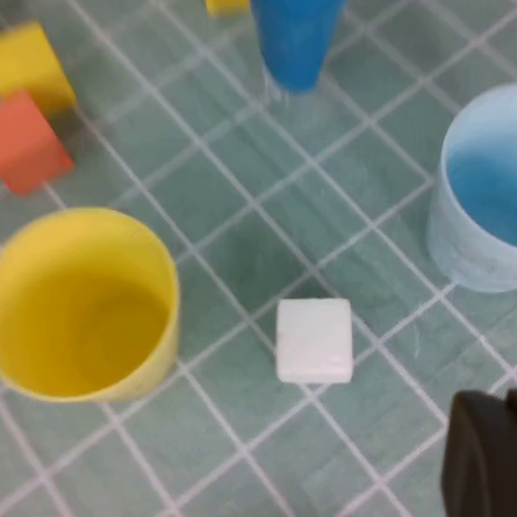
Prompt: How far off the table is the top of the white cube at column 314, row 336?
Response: 0.029 m

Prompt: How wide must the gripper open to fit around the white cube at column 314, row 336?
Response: 0.033 m

